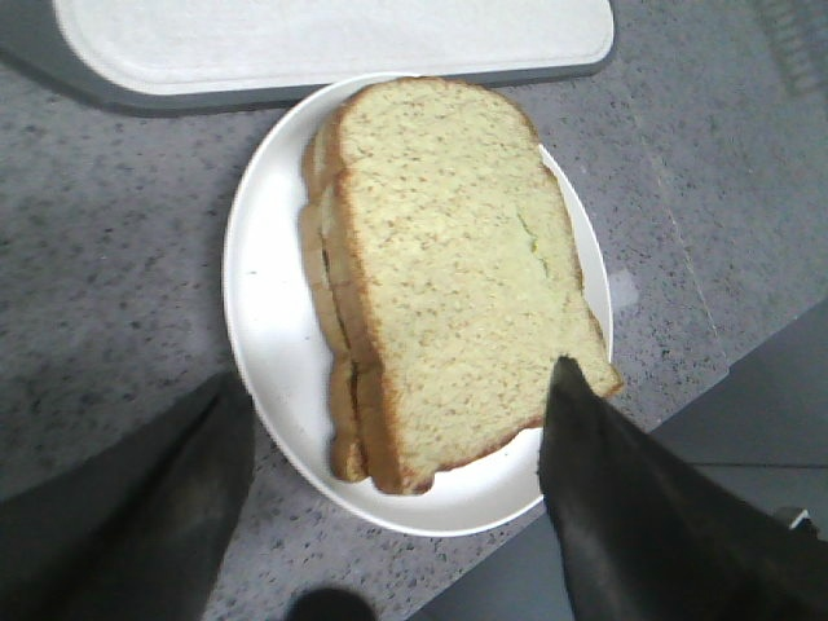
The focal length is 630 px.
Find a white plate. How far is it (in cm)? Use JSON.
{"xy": [282, 356], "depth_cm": 22.5}
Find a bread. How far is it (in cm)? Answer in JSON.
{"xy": [441, 227], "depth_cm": 22.8}
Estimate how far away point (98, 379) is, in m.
0.197
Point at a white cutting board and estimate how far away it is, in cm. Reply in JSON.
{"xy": [150, 45], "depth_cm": 22.4}
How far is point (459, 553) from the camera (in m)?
0.252
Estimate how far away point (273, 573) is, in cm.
21.1
